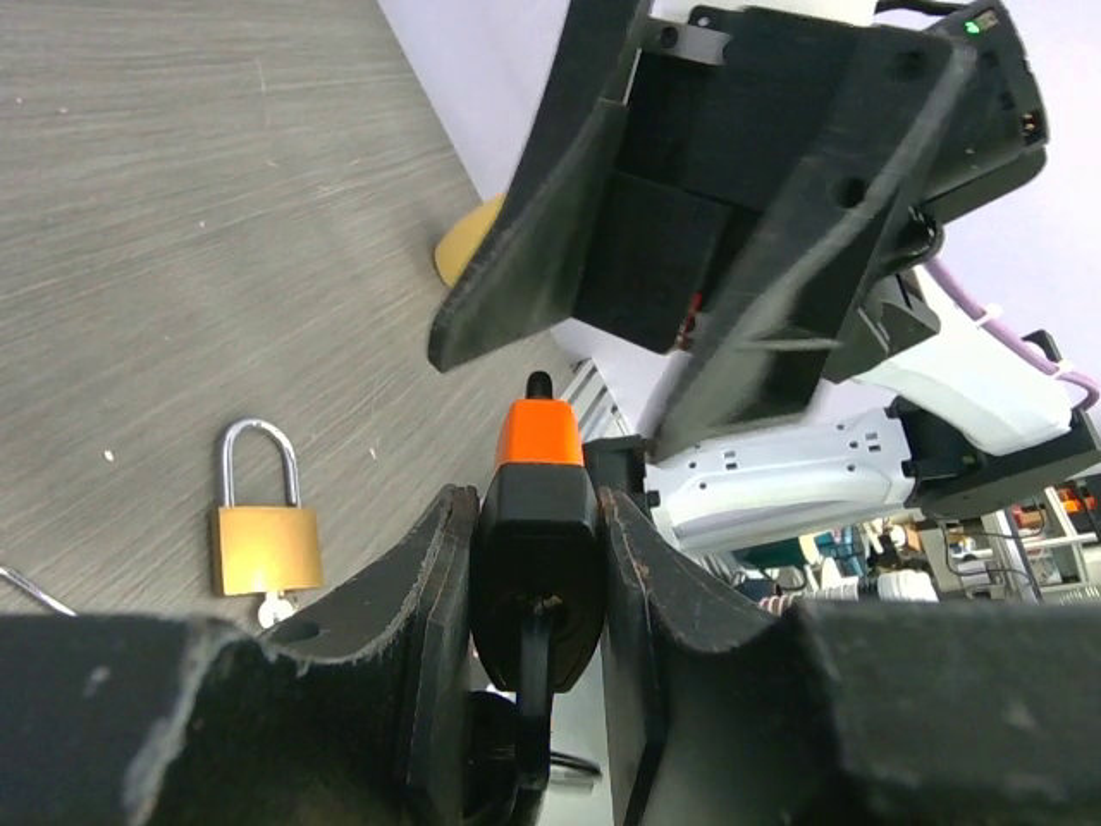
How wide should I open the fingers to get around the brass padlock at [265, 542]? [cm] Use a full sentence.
The real width of the brass padlock at [265, 542] is roughly 5.0 cm.
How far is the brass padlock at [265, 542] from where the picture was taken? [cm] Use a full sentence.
The depth of the brass padlock at [265, 542] is 39.4 cm.
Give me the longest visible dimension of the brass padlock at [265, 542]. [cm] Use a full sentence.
The length of the brass padlock at [265, 542] is about 11.2 cm.
